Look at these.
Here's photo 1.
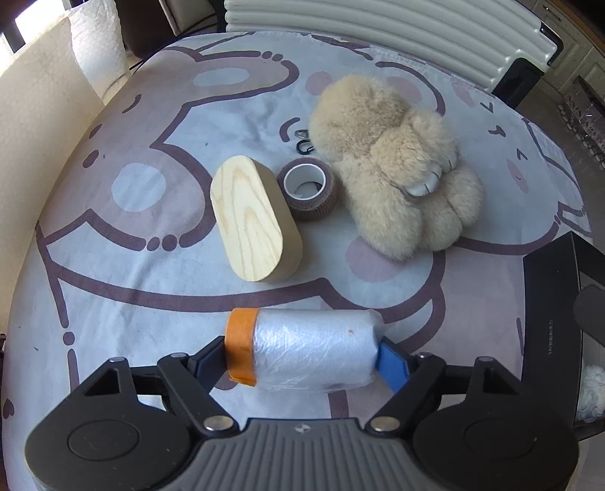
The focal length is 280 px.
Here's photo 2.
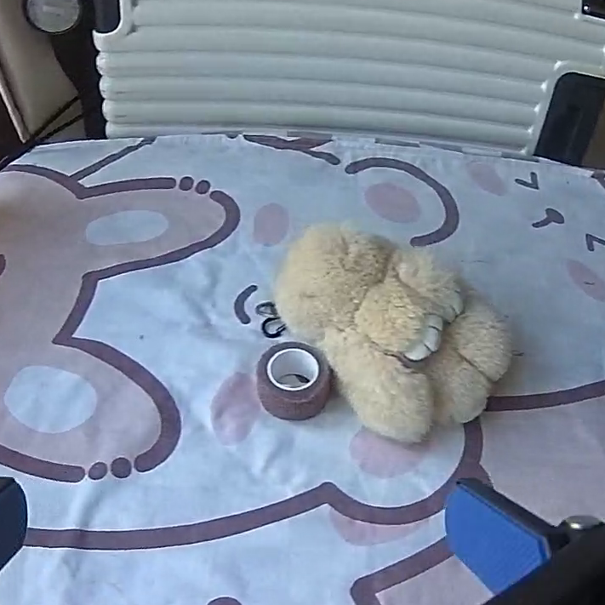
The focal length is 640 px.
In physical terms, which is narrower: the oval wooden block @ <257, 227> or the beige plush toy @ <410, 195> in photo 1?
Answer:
the oval wooden block
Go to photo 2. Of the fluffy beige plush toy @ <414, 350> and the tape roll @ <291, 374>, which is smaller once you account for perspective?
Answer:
the tape roll
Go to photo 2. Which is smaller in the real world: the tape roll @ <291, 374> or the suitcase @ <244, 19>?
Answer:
the tape roll
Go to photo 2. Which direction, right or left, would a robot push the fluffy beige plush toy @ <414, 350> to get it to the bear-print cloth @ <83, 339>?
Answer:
left
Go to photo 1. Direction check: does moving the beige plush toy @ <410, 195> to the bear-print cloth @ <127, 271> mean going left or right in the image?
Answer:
left
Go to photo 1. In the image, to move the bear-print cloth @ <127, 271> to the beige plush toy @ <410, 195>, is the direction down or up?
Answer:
up
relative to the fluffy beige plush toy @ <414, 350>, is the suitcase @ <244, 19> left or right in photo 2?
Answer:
left
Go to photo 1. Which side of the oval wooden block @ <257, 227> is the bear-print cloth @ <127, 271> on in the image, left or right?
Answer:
left
